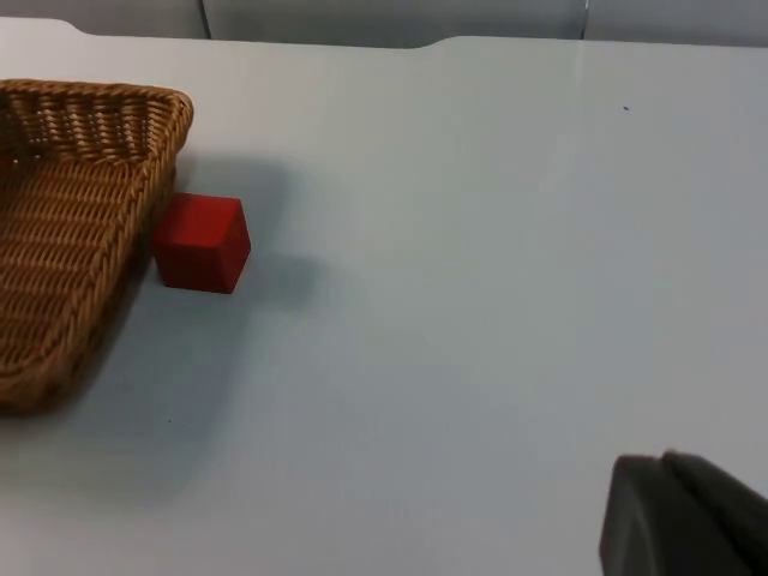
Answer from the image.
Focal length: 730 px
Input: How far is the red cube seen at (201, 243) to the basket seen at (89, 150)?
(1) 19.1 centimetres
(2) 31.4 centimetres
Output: (1)
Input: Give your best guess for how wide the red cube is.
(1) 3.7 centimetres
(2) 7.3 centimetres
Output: (2)
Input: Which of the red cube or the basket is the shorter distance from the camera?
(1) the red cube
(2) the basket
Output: (1)
